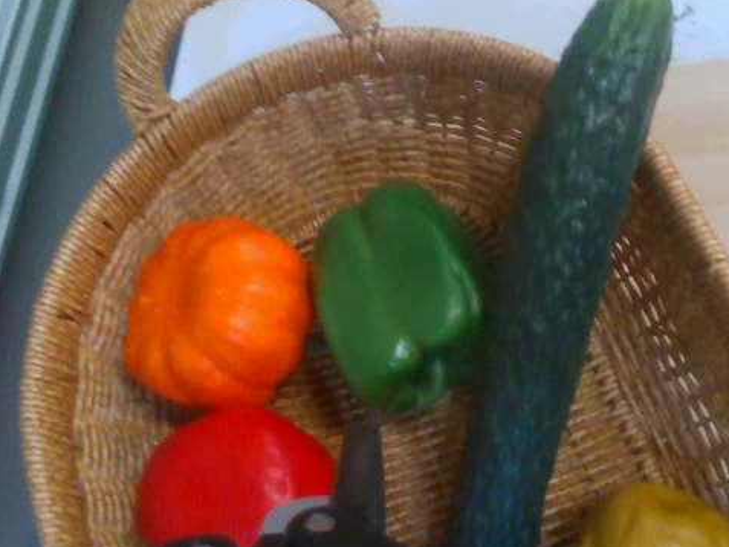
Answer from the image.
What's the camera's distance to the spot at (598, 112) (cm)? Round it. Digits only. 30
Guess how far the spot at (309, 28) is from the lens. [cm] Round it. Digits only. 48
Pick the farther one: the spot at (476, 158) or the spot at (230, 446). spot at (476, 158)
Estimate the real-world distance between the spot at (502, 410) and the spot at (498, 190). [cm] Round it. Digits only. 12
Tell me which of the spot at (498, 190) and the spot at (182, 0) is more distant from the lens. spot at (498, 190)
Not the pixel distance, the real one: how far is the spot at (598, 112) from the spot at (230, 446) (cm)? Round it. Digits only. 17
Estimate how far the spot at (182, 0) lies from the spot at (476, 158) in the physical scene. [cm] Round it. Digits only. 14
